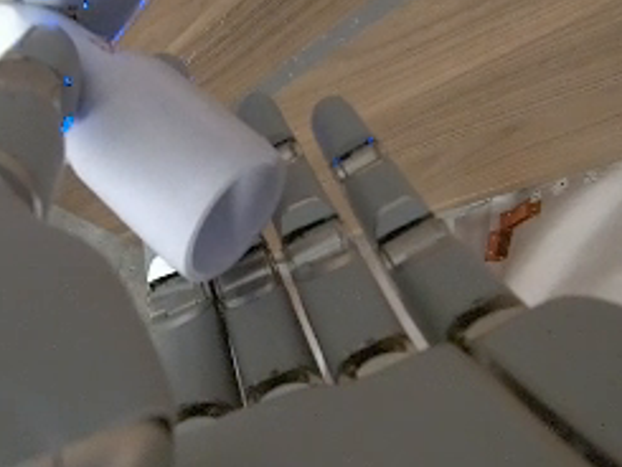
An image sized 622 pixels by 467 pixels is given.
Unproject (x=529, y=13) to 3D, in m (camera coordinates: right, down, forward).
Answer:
(0.143, -0.137, 0.427)

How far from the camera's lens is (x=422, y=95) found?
50.7cm

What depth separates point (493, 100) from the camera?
1.652ft

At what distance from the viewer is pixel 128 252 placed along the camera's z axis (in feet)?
2.89

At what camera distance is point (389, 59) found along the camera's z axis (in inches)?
18.79

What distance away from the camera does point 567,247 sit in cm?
56.2

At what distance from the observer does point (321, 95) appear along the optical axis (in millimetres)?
522

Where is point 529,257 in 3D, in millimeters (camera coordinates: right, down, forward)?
(198, 22, 582)

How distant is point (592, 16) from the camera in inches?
16.72

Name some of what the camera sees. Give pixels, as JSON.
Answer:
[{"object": "short white cylindrical connector", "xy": [168, 163]}]

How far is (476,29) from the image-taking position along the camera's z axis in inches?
17.44
